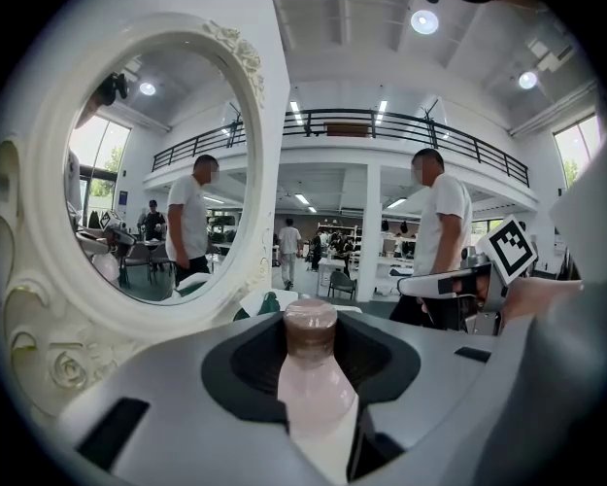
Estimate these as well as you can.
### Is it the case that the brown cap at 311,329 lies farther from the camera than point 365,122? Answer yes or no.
no

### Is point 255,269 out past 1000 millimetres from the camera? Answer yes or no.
no

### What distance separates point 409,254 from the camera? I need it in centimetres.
247.6 centimetres

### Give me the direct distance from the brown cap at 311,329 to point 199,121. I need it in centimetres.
477.8 centimetres

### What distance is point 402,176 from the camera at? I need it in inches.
93.7 inches

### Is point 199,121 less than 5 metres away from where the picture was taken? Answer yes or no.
yes

